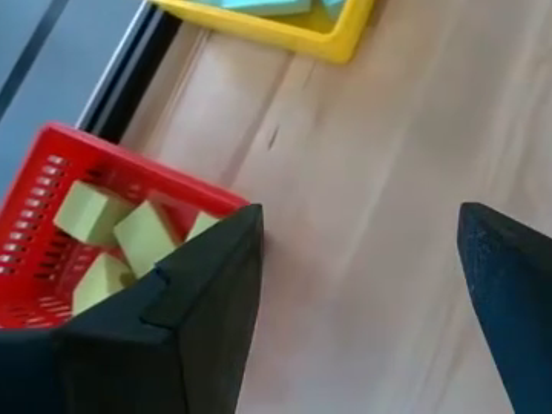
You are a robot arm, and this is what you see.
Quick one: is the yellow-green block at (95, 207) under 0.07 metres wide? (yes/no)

yes

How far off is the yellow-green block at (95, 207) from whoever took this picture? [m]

0.292 metres.

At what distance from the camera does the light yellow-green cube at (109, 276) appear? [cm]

Roughly 26.3 centimetres from the viewpoint.

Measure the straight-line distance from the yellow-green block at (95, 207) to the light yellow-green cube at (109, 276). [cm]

Estimated: 4.8 centimetres.

